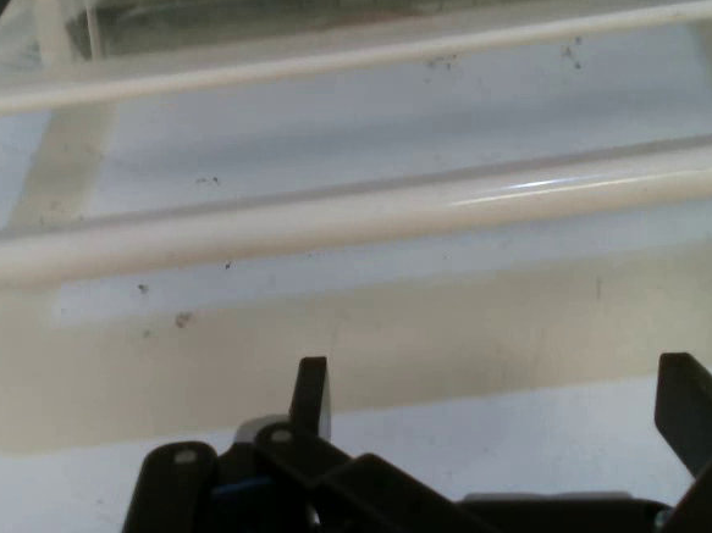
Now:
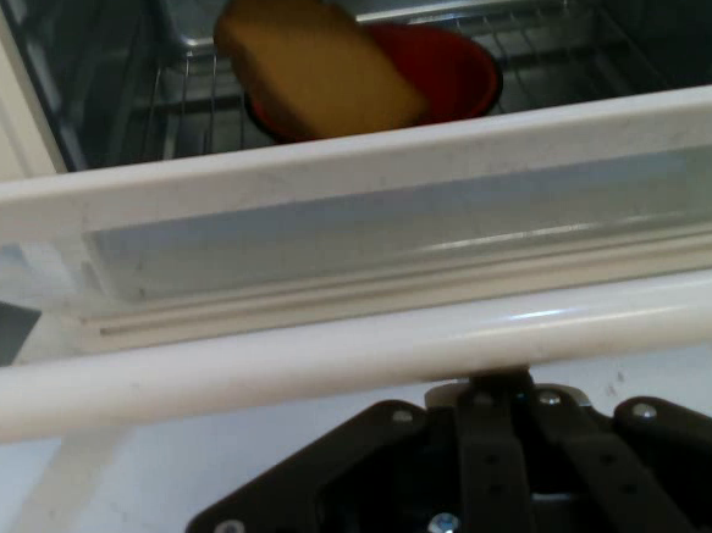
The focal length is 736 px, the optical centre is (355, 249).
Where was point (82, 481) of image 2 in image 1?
[60, 133]
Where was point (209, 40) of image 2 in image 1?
out of view
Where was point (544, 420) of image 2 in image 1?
on the gripper
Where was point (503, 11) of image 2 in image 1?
out of view
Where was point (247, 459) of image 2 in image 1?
[215, 115]
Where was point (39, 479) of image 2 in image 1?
[20, 133]
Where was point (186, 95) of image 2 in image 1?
out of view
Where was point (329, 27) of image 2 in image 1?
out of view
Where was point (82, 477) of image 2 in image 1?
[60, 130]
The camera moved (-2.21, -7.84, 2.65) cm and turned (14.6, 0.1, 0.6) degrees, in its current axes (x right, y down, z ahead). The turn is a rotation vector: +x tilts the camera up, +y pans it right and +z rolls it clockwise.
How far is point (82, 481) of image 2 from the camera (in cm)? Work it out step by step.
In image 1: (60, 133)
Lens distortion: small
Without the rotation = (60, 133) rotated by (-14.6, -0.1, -0.6) degrees = (60, 325)
Disparity in y = 325 − 481 = -156 px
Pixels from centre = 325 − 249 = 76 px
Depth = (focal length × move down − pixels from centre × move ahead) ÷ disparity = (736 × (-7.84) − 76 × 2.65) ÷ (-156) = (-5770.24 − 201.4) ÷ (-156) = -5971.64 ÷ (-156) = 38.3 cm
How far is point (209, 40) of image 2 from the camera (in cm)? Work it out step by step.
In image 1: out of view, so can't triangulate
Depth ≈ 65.9 cm
